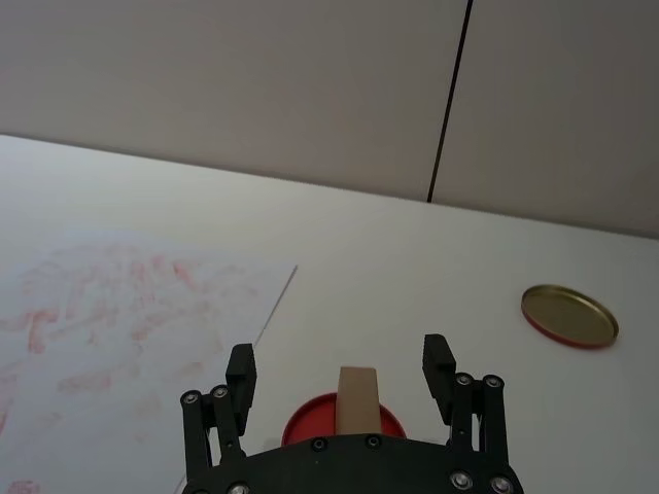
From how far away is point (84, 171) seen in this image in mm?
464

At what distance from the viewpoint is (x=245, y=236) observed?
1.231ft

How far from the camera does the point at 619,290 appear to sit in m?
0.353

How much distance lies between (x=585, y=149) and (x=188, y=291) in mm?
422

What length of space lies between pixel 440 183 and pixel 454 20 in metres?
0.171

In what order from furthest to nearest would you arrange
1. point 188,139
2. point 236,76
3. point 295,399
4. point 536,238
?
point 188,139
point 236,76
point 536,238
point 295,399

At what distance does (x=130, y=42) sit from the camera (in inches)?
18.52

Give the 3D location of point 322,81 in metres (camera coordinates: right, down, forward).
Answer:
(-0.010, -0.185, 0.451)

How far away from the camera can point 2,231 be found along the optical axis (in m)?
0.350

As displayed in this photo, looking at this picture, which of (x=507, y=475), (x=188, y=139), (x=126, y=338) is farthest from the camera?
(x=188, y=139)

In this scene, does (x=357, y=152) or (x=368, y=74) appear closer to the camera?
(x=368, y=74)

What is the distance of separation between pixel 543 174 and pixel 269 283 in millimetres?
333

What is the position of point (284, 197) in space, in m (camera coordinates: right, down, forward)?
(-0.052, -0.055, 0.448)

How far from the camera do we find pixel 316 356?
10.42 inches

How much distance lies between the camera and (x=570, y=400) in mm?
251

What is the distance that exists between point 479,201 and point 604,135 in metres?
0.141

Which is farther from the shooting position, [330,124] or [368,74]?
[330,124]

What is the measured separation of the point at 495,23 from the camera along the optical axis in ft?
1.289

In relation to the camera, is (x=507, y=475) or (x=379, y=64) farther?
(x=379, y=64)

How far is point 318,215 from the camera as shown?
41.9 cm

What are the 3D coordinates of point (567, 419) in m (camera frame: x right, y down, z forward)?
(0.141, 0.103, 0.239)

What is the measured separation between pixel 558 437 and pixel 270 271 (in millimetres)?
227

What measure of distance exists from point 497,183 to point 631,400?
0.272 metres
